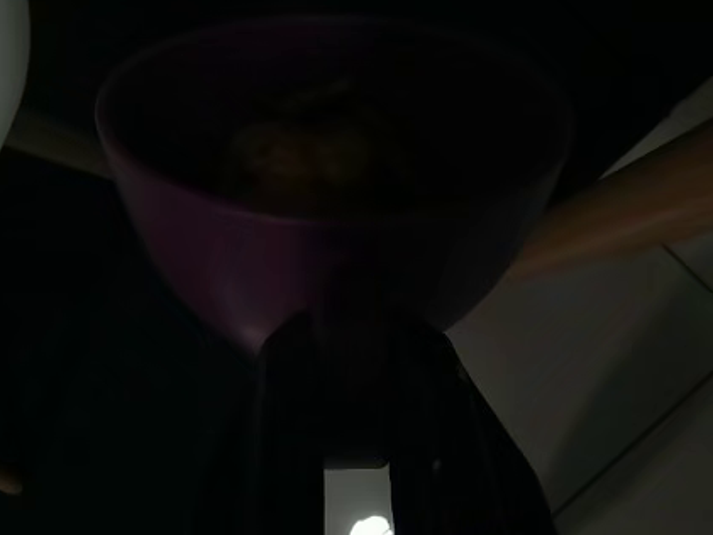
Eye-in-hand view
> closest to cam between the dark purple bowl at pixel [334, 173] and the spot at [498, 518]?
the spot at [498, 518]
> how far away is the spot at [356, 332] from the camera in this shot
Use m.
0.098 m
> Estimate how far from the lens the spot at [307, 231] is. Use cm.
10.3 cm
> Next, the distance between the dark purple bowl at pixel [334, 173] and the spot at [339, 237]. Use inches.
2.6 in
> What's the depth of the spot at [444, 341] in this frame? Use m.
0.094 m
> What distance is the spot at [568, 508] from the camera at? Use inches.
24.7 in
